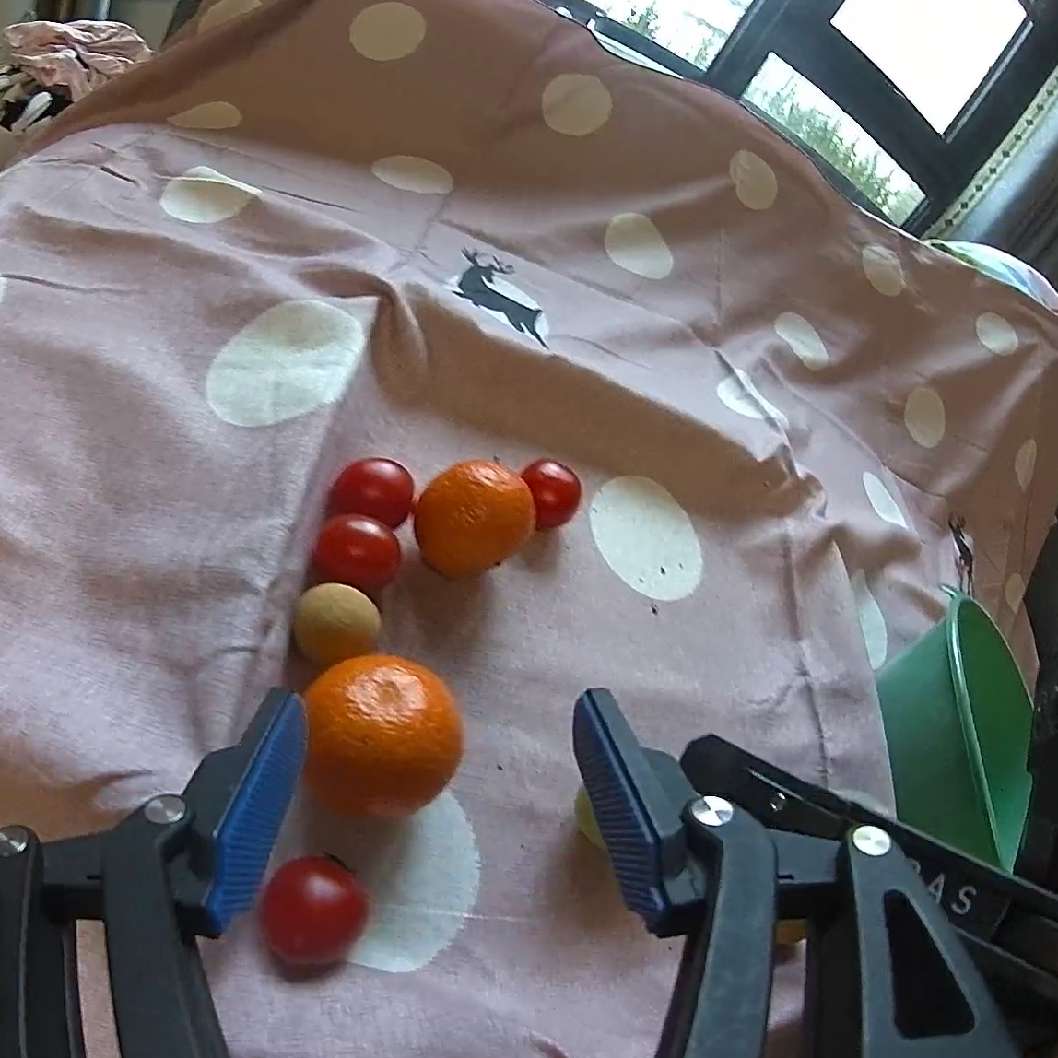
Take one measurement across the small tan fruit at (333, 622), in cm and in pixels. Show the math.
Physical span ≈ 2.7 cm
Edges: (291, 637), (377, 608)
Span in pixels = √((377 − 291)² + (637 − 608)²) = 91 px
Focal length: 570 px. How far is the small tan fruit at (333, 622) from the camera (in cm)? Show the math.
Distance = focal length × physical span / span in pixels = 570 × 2.7 / 91 = 16.9 cm
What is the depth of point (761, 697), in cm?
22.3
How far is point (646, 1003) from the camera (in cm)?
13.0
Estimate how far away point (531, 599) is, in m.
0.215
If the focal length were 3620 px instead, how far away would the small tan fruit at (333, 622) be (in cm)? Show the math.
Distance = focal length × physical span / span in pixels = 3620 × 2.7 / 91 = 107.4 cm
